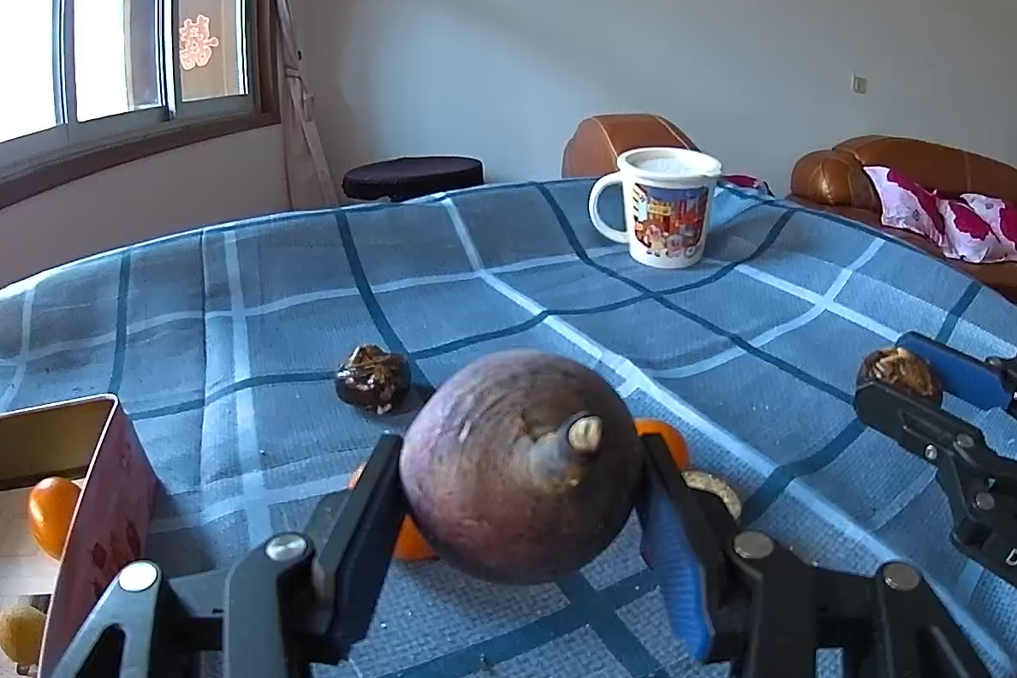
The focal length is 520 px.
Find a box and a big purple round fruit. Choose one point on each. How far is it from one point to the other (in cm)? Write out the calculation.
Box: pixel (86, 438), depth ~ 19.1 cm
Big purple round fruit: pixel (523, 469), depth ~ 8.8 cm
Offset in the image plane ~ 22.3 cm
Depth offset = 19.1 - 8.8 = 10.3 cm
Distance = sqrt(offset in the image plane**2 + depth offset**2) = sqrt(22.3**2 + 10.3**2) = 24.6 cm
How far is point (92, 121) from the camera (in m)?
1.057
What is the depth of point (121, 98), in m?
1.221
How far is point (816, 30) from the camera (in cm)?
212.2
